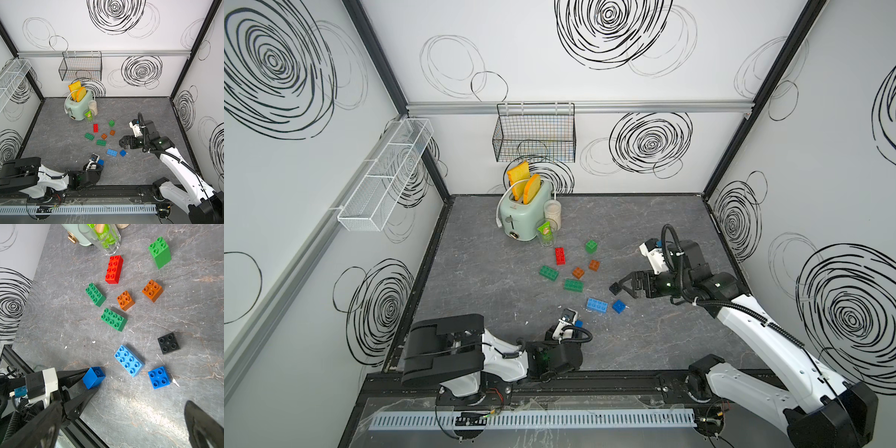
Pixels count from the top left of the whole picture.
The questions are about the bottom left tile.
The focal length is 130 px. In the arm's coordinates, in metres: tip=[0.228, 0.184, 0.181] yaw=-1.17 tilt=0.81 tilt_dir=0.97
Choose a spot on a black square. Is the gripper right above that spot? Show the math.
Black square: at (168, 342)
Where the gripper would land: (165, 381)
Offset right in the picture ≈ 0.011 m
Offset up in the picture ≈ 0.066 m
Picture right, in the arm's axes = (cos(yaw), sin(yaw)) = (cos(-1.17), sin(-1.17)) = (0.390, -0.921)
Picture up, in the arm's axes = (-sin(yaw), cos(yaw)) = (0.921, 0.390)
Move = offset right · picture right + offset up · picture up = 0.011 · (0.390, -0.921) + 0.066 · (0.921, 0.390) = (0.065, 0.016) m
New position = tip + move = (0.228, 0.184) + (0.065, 0.016) = (0.293, 0.200) m
Distance to move = √(0.065² + 0.016²) = 0.067 m
Lined up (within 0.02 m)? 0.067 ≥ 0.02, so no
